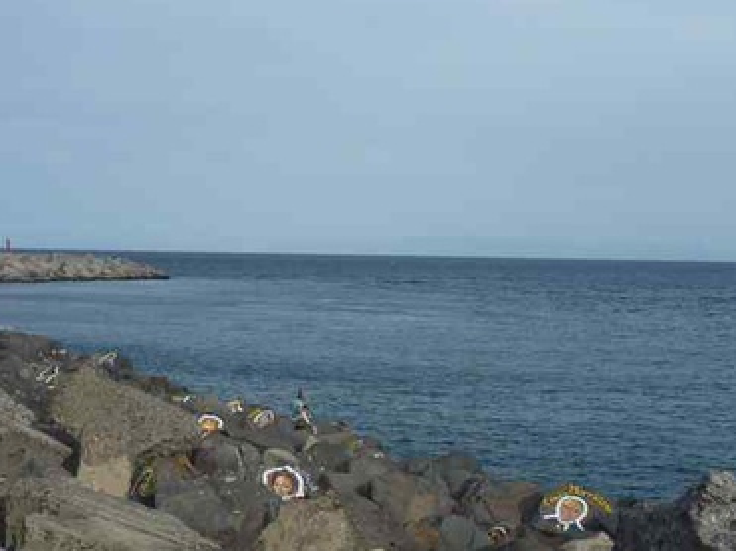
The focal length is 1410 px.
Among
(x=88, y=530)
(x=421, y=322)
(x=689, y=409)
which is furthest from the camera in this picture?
(x=421, y=322)

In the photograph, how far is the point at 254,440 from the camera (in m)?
14.5

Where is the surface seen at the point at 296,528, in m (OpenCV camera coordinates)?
(-0.29, 1.02, 5.69)

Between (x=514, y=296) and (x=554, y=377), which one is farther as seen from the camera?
(x=514, y=296)

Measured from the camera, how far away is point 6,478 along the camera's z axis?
26.3 feet

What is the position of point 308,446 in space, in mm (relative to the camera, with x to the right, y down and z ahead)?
(-650, 1873, 15384)

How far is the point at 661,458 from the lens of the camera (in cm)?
2025

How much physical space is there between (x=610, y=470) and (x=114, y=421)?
1070 centimetres

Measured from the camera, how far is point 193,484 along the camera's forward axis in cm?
861

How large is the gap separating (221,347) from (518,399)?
1260 cm

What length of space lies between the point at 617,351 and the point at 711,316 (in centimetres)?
2278

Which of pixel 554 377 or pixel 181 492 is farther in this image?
pixel 554 377

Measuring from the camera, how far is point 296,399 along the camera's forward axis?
2576 cm

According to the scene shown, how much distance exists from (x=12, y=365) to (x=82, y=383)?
11.6m

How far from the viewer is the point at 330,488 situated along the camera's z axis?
38.0 ft

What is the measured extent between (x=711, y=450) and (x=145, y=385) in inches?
327

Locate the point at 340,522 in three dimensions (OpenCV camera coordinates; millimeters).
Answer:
(-112, 996, 5683)

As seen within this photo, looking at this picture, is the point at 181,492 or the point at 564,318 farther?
the point at 564,318

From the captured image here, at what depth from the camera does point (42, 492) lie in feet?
20.4

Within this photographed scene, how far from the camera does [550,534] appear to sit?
499 inches

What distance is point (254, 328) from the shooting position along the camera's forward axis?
150ft

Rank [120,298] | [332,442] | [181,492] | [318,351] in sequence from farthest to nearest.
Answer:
[120,298] → [318,351] → [332,442] → [181,492]

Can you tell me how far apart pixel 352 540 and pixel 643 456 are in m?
15.4
